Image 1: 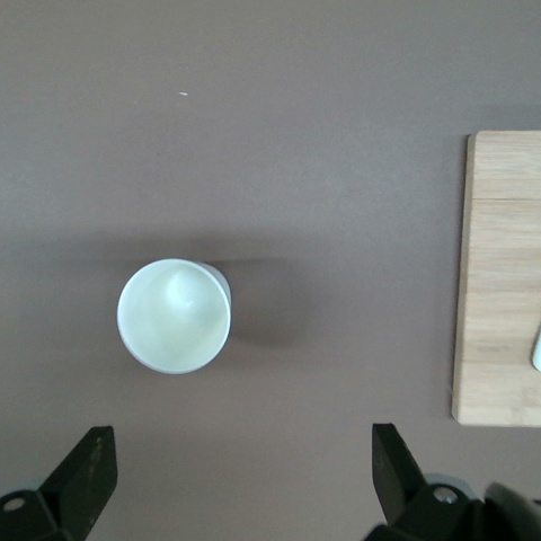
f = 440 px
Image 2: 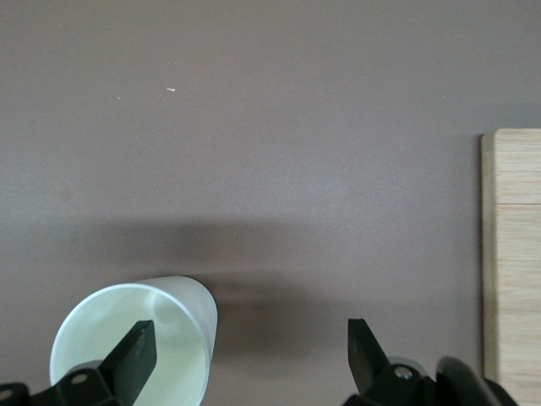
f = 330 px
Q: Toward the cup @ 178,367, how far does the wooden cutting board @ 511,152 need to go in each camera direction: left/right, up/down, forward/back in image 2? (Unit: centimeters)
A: left 22.6; down 14.2; back 1.2
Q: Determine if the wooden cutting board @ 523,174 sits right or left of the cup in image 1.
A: right
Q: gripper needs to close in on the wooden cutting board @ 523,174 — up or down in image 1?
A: up
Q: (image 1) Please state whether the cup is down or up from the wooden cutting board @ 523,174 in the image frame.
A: down
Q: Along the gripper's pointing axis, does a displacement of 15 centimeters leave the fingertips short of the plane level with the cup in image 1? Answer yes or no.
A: yes
